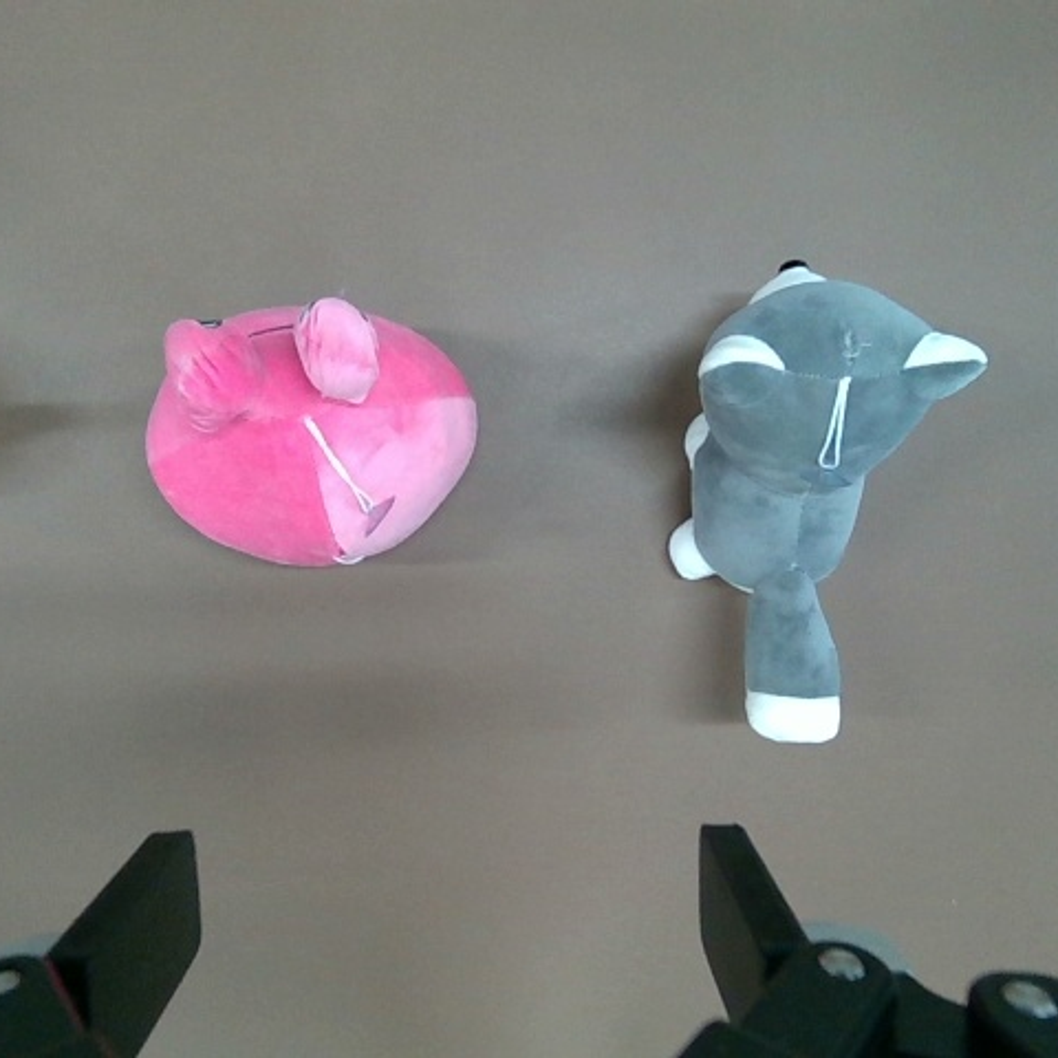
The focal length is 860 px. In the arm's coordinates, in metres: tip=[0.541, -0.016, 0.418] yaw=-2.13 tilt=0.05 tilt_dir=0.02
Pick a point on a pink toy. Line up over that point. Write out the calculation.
Pink toy: pixel (311, 444)
Going straight down, the gripper lands at: (501, 574)
Offset right in the picture: about -0.091 m
Offset up in the picture: about 0.085 m
Picture right, in the arm's axes = (cos(yaw), sin(yaw)) = (cos(-2.13), sin(-2.13)) = (-0.531, -0.848)
Picture up, in the arm's axes = (-sin(yaw), cos(yaw)) = (0.848, -0.531)
Move = offset right * picture right + offset up * picture up = -0.091 * (-0.531, -0.848) + 0.085 * (0.848, -0.531) = (0.120, 0.032) m
Target = tip + move = (0.541, -0.016) + (0.120, 0.032) = (0.661, 0.016) m
Distance to move = sqrt(0.120^2 + 0.032^2) = 0.124 m
Lined up before moving (within 0.02 m)? 0.124 >= 0.02, so no
